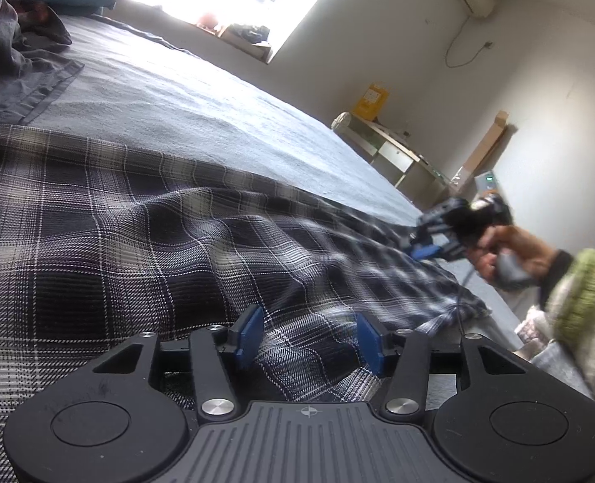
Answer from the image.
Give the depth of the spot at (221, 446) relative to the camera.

2.1 inches

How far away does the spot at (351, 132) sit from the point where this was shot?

82.9 inches

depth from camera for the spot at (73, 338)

3.4 inches

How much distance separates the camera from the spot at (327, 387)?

5.3 inches

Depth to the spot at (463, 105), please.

77.0 inches

